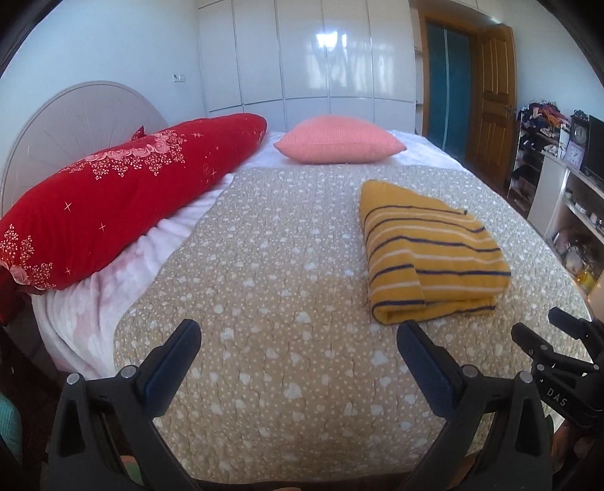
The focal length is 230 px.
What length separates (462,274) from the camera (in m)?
0.234

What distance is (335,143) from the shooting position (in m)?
0.665

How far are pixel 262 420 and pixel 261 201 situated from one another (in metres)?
0.472

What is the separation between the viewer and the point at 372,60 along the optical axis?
60.23 inches

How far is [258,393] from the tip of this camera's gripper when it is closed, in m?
0.138

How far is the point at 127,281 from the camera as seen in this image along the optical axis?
35.2 centimetres

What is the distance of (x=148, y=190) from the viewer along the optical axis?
436mm

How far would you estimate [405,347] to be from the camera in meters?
0.094

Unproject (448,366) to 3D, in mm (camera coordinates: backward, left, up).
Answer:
(-65, -55, -42)

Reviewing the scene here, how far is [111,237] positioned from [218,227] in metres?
0.255

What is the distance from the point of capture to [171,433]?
0.588ft

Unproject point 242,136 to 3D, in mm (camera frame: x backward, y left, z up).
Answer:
(-821, 226, 461)

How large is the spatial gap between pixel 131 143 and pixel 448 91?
11.786 ft

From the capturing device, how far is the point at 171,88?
1427 mm

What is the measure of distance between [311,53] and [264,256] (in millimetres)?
2213

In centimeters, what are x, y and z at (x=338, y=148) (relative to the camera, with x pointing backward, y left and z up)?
(-67.2, -12.2, 32.8)

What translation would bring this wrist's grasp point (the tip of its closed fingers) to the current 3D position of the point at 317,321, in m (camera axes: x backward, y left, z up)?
(-0.139, -0.022, -0.048)

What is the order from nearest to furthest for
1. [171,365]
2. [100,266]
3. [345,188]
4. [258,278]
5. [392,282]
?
[171,365]
[392,282]
[258,278]
[100,266]
[345,188]

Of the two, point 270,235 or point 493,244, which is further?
point 270,235

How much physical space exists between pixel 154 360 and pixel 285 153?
2.383 ft

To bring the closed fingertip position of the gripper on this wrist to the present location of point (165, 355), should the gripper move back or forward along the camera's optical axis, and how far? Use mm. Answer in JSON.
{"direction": "back", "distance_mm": 58}

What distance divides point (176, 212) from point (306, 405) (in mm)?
556

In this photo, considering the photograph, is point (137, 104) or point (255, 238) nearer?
point (255, 238)

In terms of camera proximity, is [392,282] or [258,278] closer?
[392,282]

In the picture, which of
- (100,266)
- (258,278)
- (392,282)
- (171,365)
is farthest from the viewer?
(100,266)

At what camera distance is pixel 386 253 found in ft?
0.880

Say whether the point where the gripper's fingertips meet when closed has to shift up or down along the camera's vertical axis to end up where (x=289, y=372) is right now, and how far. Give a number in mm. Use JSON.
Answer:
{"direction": "down", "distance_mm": 90}
